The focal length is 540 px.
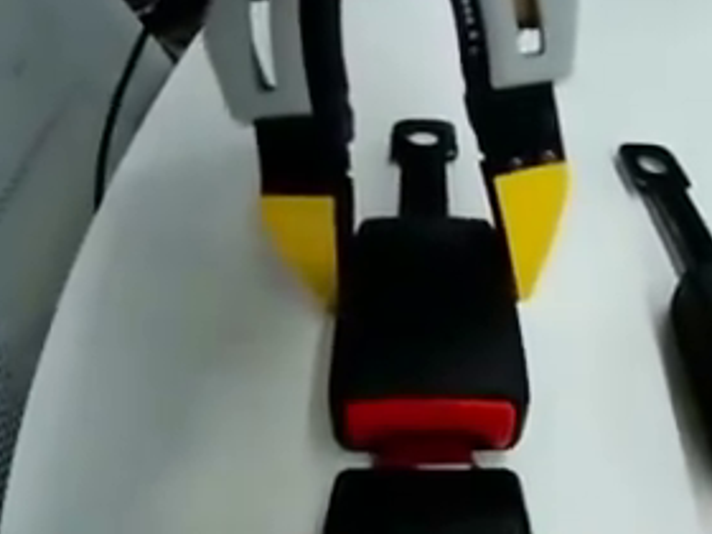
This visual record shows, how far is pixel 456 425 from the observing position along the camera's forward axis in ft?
0.406

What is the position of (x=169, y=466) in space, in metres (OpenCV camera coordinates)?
(-0.058, 0.059, 0.147)

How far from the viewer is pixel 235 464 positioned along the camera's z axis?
5.77 inches

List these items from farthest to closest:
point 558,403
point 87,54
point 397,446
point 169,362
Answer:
1. point 87,54
2. point 169,362
3. point 558,403
4. point 397,446

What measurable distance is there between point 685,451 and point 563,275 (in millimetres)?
74

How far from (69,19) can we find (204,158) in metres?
0.129

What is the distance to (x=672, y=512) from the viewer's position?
12.1 centimetres

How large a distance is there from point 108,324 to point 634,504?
7.30 inches

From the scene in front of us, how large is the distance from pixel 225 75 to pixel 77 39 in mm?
189

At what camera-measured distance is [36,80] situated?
22.9 centimetres

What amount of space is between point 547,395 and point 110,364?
0.478 feet

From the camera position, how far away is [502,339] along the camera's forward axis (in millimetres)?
131

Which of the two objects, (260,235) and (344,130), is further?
(260,235)

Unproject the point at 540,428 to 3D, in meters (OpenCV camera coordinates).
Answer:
(0.053, 0.046, 0.144)

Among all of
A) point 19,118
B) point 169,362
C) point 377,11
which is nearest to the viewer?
point 169,362

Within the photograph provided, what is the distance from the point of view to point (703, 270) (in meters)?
0.149

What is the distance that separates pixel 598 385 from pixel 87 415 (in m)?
0.167

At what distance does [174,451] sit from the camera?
5.93 inches

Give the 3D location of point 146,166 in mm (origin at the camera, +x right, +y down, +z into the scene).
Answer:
(-101, -49, 242)

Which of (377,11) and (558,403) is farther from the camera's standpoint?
(377,11)

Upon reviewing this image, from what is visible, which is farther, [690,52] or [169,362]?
[690,52]

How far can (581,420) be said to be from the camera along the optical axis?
0.471 feet

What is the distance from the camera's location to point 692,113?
0.240 m
